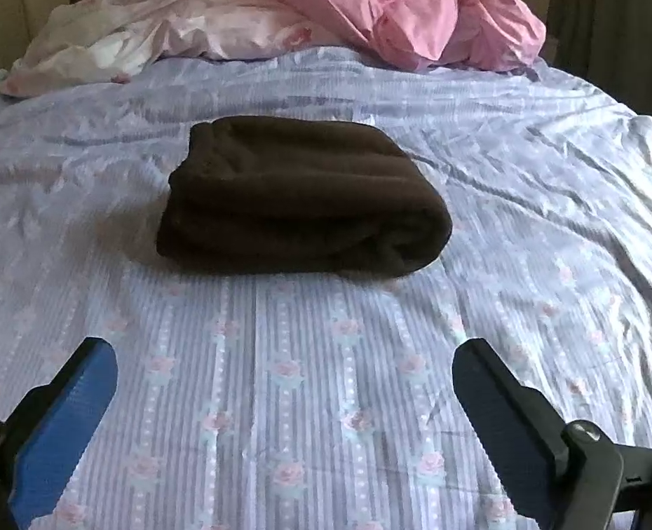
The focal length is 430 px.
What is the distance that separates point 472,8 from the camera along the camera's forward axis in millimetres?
872

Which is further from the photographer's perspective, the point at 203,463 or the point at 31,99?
the point at 31,99

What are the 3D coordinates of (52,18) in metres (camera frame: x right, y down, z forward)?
(-0.797, -0.714, 0.924)

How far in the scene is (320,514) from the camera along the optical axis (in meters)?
0.26

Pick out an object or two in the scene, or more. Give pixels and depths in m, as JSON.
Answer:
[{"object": "wrinkled lavender floral bedspread", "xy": [325, 448], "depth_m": 0.293}, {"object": "dark brown pants", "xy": [301, 199], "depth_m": 0.360}]

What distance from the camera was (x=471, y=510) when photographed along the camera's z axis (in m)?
0.27

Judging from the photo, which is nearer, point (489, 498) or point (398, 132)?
point (489, 498)

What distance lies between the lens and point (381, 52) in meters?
0.81

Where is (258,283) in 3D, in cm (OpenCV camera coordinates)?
(-6.3, 1.8, 40.2)

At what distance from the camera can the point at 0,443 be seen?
0.06 m

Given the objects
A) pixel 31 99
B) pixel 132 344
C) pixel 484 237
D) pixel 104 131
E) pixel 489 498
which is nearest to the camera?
pixel 489 498

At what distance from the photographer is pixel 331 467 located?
28.3 cm

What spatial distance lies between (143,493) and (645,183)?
2.599ft

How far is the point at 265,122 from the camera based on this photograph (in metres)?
0.43

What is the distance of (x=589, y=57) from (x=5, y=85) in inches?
95.33

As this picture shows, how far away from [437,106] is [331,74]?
0.20 meters

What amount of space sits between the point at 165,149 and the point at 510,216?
48.1 cm

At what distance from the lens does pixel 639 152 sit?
0.65m
